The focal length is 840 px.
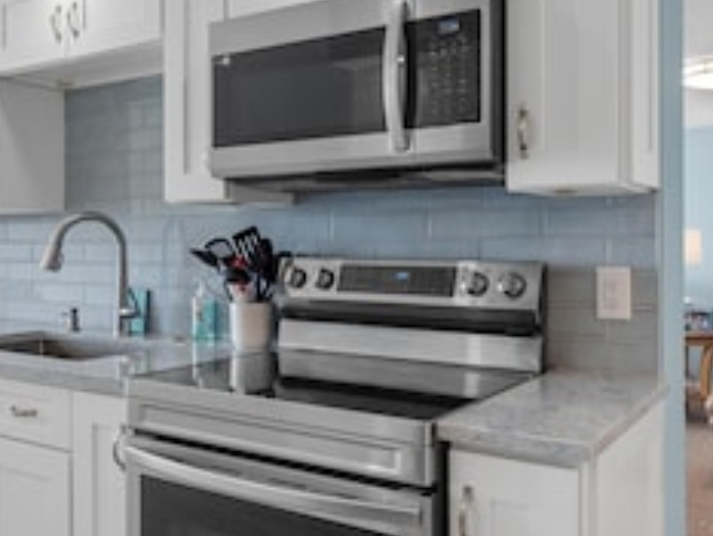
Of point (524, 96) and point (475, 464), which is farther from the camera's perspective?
point (524, 96)

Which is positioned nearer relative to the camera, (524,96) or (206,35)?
(524,96)

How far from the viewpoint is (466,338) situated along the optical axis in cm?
214

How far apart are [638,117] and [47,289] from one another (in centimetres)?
228

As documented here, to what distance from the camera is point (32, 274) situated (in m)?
3.22

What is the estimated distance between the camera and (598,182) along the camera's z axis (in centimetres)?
175

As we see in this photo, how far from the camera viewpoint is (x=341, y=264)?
2.34 m

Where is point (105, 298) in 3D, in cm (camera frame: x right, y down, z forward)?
(-91, 11, 300)

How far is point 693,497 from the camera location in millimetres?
4337

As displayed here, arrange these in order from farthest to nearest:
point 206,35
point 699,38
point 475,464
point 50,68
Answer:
1. point 699,38
2. point 50,68
3. point 206,35
4. point 475,464

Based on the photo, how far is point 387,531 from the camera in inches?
60.6

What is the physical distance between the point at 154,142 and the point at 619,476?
1.93 metres

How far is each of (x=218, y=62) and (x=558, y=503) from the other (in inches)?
53.5

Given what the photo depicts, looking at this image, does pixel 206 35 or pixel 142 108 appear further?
pixel 142 108

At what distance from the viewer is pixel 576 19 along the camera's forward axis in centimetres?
175

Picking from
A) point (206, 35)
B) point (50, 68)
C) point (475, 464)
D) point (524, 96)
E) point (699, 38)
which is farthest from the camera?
point (699, 38)

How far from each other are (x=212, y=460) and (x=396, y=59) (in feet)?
3.08

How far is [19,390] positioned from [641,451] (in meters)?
1.55

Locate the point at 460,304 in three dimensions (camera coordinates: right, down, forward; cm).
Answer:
(25, 9, 215)

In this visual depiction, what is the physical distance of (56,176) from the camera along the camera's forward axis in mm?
3068

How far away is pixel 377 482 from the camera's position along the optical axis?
1.55m

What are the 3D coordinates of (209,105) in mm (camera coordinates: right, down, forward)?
(-398, -435, 2223)

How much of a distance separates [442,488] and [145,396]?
2.38 ft
